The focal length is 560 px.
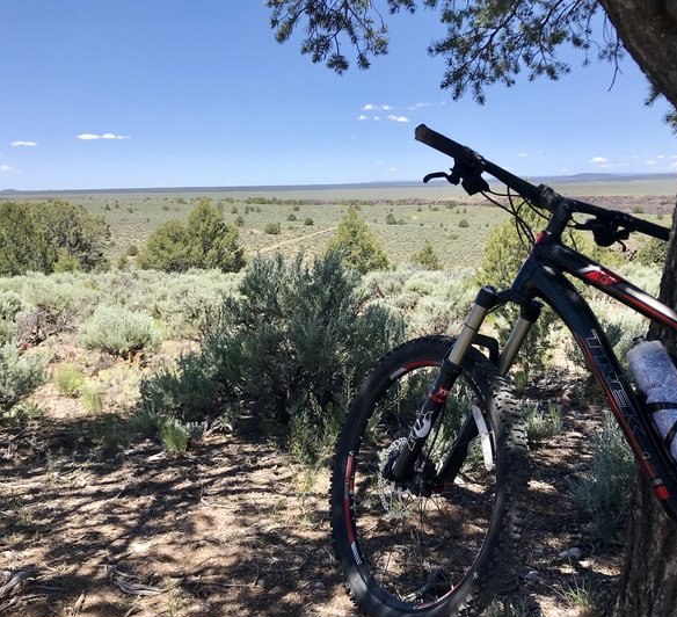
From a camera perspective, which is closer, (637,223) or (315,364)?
(637,223)

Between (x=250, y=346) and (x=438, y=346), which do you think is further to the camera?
(x=250, y=346)

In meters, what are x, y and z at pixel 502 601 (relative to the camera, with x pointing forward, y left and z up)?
(2.16, -0.63, -1.12)

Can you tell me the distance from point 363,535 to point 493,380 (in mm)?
1308

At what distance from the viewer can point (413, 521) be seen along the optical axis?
284 cm

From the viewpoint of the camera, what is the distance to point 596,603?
210cm

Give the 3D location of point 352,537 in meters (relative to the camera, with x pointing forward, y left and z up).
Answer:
(2.34, -0.06, -0.96)

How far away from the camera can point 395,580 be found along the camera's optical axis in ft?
7.88

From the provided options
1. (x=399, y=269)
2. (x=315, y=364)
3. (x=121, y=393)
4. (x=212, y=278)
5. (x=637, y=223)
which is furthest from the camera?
(x=399, y=269)

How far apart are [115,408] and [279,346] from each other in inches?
68.1

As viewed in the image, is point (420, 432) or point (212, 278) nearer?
point (420, 432)

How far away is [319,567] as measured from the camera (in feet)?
8.24

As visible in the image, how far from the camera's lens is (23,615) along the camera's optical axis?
7.03ft

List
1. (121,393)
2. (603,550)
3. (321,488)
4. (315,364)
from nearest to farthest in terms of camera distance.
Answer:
(603,550), (321,488), (315,364), (121,393)

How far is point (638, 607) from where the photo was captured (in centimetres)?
183

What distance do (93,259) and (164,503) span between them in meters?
34.6

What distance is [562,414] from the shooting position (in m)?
4.50

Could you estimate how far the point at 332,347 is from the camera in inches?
163

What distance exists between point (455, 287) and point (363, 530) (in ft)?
26.5

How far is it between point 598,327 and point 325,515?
1.81m

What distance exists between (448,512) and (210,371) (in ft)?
7.19

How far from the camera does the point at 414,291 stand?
1229 cm

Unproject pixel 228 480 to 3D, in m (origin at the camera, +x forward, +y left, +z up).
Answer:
(3.40, 0.67, -1.05)
